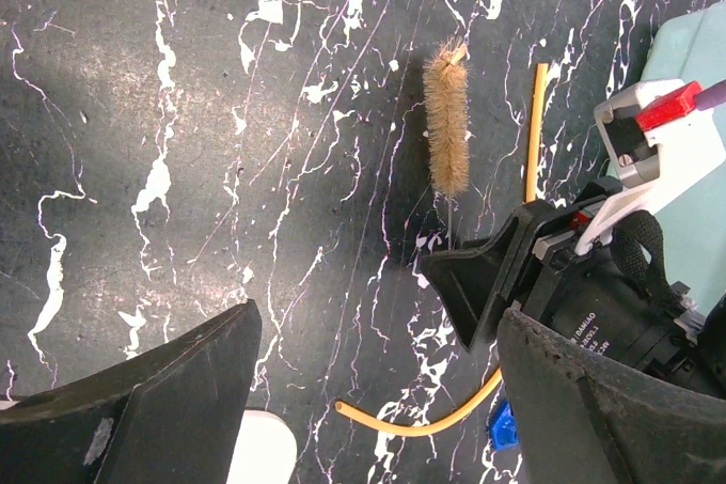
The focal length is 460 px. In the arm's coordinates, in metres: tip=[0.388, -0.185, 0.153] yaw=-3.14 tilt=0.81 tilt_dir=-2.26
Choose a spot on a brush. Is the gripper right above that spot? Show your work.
Brush: pixel (445, 69)
Spot straight below the gripper: (242, 236)
Error right in the picture ≈ 0.118 m
Error up in the picture ≈ 0.092 m
Picture right, in the arm's axes = (cos(yaw), sin(yaw)) = (cos(-3.14), sin(-3.14)) = (-1.000, -0.002)
Picture up, in the arm's axes = (-sin(yaw), cos(yaw)) = (0.002, -1.000)
Move = error right · picture right + error up · picture up = 0.118 · (-1.000, -0.002) + 0.092 · (0.002, -1.000) = (-0.118, -0.092) m
Goal = tip + move = (0.388, -0.185) + (-0.118, -0.092) = (0.270, -0.277) m
Distance to move = √((-0.118)² + (-0.092)²) = 0.150 m
Lined up (within 0.02 m)? 0.150 ≥ 0.02, so no
